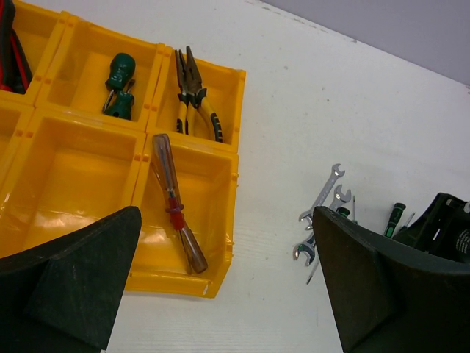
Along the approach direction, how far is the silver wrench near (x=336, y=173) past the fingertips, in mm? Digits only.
258
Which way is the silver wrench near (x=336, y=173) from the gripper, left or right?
right
